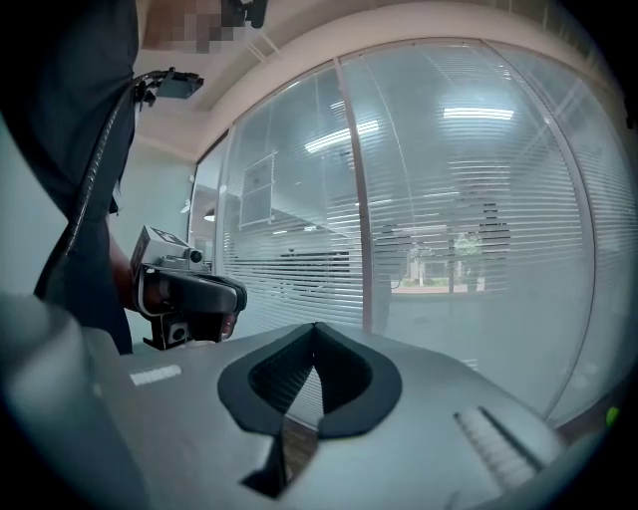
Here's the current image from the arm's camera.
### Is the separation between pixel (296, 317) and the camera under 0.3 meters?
No

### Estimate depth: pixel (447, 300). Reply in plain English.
The z-distance from the camera to pixel (447, 300) is 0.362 meters.

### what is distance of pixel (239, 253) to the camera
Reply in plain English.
Looking through the camera, pixel (239, 253) is about 0.838 meters away.

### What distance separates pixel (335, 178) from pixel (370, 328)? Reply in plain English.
Taking depth into account, pixel (335, 178) and pixel (370, 328) are 0.579 meters apart.

